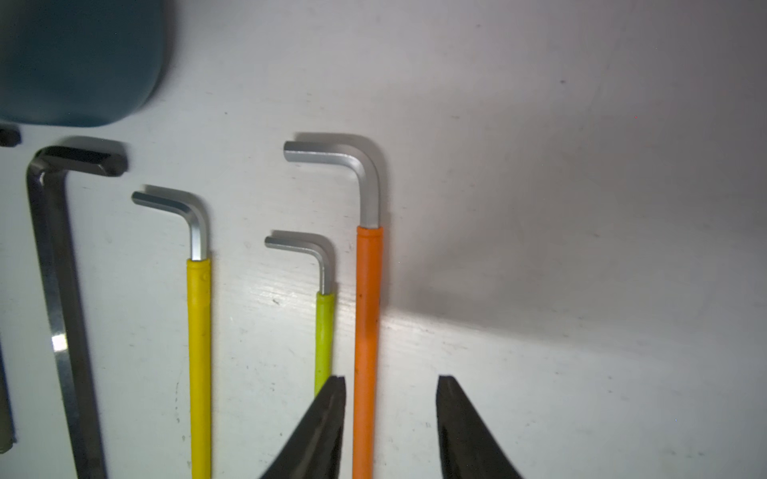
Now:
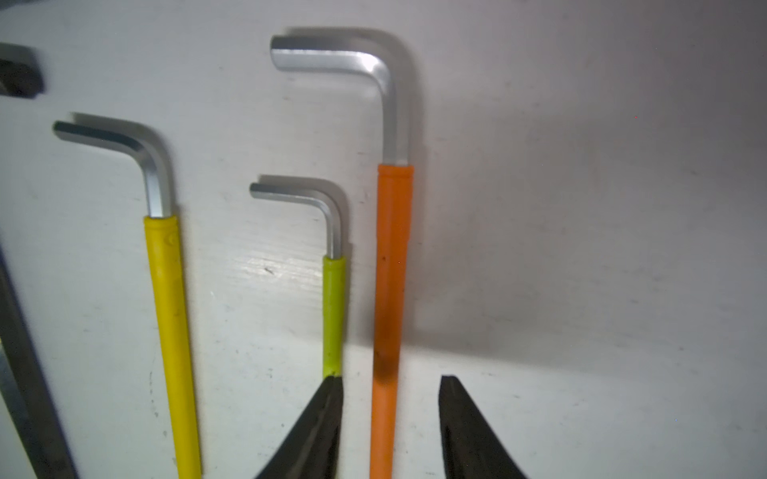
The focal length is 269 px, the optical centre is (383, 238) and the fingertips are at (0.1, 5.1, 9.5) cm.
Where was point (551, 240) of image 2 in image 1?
[492, 283]
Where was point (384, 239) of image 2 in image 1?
[362, 281]
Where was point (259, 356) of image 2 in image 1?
[264, 371]
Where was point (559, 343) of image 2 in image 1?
[507, 367]
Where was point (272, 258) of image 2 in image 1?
[278, 292]
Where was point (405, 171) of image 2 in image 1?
[376, 232]
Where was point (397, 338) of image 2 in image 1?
[374, 360]
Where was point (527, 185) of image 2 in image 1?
[469, 241]
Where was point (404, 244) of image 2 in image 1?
[375, 285]
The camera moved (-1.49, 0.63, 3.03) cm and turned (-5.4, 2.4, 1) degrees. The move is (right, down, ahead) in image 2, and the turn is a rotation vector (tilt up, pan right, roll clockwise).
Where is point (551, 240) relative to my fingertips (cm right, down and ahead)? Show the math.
Match in image 1: (492, 283)
Lens distortion: small
Corrected for the turn = (492, 283) rotated by (5.4, -2.4, -1) degrees = (479, 255)
Shift in x = 479 - 551 = -72 px
Pixels from centre = 479 - 383 = 96 px
Depth = (focal length * move right - pixels from centre * move ahead) / shift = (269 * (-1.49) - 96 * 3.03) / (-72) = (-400.81 - 290.88) / (-72) = -691.69 / (-72) = 9.6 cm
Right of the camera = (x - centre x) * depth / focal length = (551 - 383) * 9.6 / 269 = 6.0 cm
Down from the camera = (y - centre y) * depth / focal length = (240 - 238) * 9.6 / 269 = 0.1 cm
From the fingertips = (right, down, depth) - fingertips = (6.0, 0.1, 9.6) - (0.1, 5.1, 9.5) = (5.9, -5.0, 0.1) cm
If I closed now, would that point be between the fingertips? no
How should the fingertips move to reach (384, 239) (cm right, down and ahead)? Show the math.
Match in image 1: (362, 281)
Lens distortion: small
Corrected for the turn = (362, 281) rotated by (5.4, -2.4, -1) degrees = (351, 256)
Shift in x = 351 - 384 = -33 px
Pixels from centre = 351 - 383 = -32 px
Depth = (focal length * move right - pixels from centre * move ahead) / shift = (269 * (-1.49) - (-32) * 3.03) / (-33) = (-400.81 - (-96.96)) / (-33) = -303.85 / (-33) = 9.2 cm
Right of the camera = (x - centre x) * depth / focal length = (384 - 383) * 9.2 / 269 = 0.0 cm
Down from the camera = (y - centre y) * depth / focal length = (239 - 238) * 9.2 / 269 = 0.0 cm
From the fingertips = (right, down, depth) - fingertips = (0.0, 0.0, 9.2) - (0.1, 5.1, 9.5) = (-0.1, -5.1, -0.3) cm
If I closed now, would that point be between the fingertips? no
